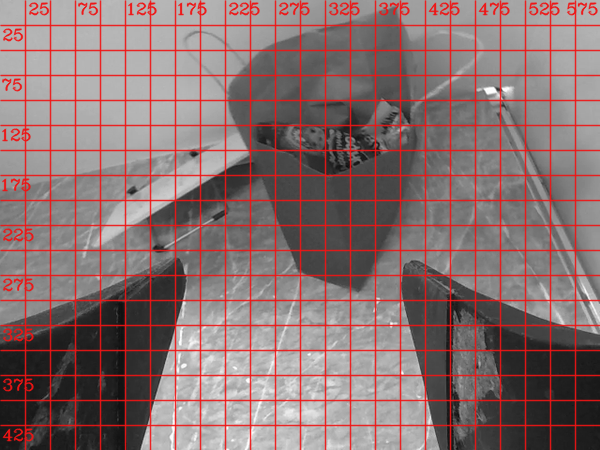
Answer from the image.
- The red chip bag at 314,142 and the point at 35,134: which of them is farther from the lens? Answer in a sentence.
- Of the red chip bag at 314,142 and the point at 35,134, the one with the larger depth is the point at 35,134.
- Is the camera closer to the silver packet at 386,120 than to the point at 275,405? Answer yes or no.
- No.
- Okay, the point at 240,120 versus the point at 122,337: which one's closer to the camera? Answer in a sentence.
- Depth-wise, of the point at 240,120 and the point at 122,337, the nearer is the point at 122,337.
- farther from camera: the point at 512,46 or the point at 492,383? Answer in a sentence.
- Between the point at 512,46 and the point at 492,383, the one lying at greater depth is the point at 512,46.
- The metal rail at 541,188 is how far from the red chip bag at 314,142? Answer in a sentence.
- distance from the red chip bag at 314,142 to the metal rail at 541,188 is roughly 38.3 cm
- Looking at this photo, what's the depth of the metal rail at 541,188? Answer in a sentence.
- As far as I can tell, the metal rail at 541,188 is 60.1 cm from the camera.
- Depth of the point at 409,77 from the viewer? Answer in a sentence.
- The z-distance from the camera to the point at 409,77 is 54.3 cm.
